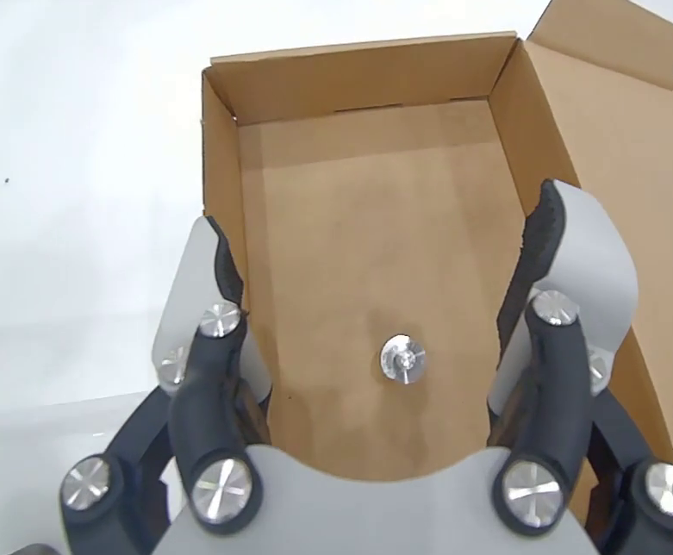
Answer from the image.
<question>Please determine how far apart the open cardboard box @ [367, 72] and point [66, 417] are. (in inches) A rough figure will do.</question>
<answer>11 inches</answer>
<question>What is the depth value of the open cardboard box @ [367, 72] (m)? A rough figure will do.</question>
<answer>0.27 meters</answer>
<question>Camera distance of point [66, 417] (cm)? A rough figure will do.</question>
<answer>28 centimeters</answer>
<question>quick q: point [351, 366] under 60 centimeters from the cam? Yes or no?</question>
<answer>yes</answer>
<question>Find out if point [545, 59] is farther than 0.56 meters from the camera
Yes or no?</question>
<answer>no</answer>
